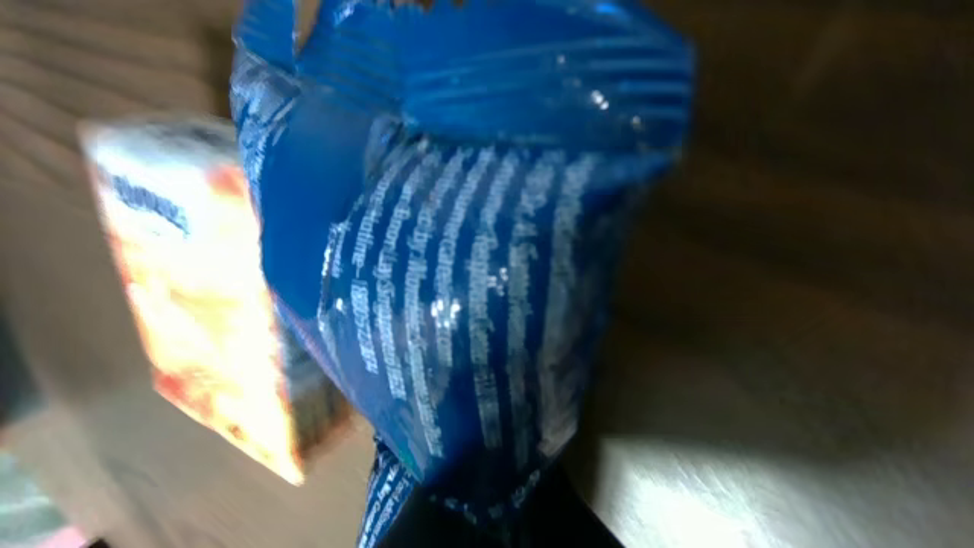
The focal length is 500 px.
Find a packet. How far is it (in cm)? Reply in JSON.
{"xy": [238, 375], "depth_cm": 10.3}
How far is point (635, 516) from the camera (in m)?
0.092
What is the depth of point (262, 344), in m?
0.094
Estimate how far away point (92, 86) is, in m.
0.152
